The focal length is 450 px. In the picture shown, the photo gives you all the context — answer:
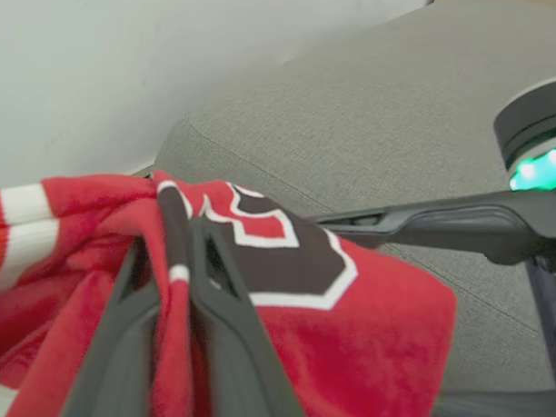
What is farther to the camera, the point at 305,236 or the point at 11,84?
the point at 11,84

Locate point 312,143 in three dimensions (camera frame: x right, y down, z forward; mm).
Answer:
(39, -75, 534)

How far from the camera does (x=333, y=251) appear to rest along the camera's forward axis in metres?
0.124

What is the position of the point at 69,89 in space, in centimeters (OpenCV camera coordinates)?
(-33.0, -19.4, 65.8)

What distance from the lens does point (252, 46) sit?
1008 mm

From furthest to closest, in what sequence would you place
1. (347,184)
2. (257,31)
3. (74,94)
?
(257,31), (74,94), (347,184)

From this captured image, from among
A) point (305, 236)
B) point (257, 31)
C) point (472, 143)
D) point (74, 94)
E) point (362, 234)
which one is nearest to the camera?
point (305, 236)

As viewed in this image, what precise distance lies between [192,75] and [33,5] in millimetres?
385

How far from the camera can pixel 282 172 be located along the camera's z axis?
1.686 ft

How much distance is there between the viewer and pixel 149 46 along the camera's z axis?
0.753 meters

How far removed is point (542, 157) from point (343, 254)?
0.106 m

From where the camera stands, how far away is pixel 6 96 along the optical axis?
573mm

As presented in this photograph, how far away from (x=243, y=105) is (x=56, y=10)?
0.306 meters

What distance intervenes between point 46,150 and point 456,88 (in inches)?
24.43

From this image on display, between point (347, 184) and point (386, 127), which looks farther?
point (386, 127)

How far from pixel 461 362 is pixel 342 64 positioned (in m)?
0.432

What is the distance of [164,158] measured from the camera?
587 millimetres

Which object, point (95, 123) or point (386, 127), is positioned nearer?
point (386, 127)

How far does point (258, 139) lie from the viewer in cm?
53.9

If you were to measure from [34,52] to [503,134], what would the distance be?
607 millimetres

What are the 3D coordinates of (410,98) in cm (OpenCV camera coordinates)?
(16.6, -14.3, 62.4)

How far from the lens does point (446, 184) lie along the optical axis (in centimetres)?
50.8

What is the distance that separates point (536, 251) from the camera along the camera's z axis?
6.93 inches
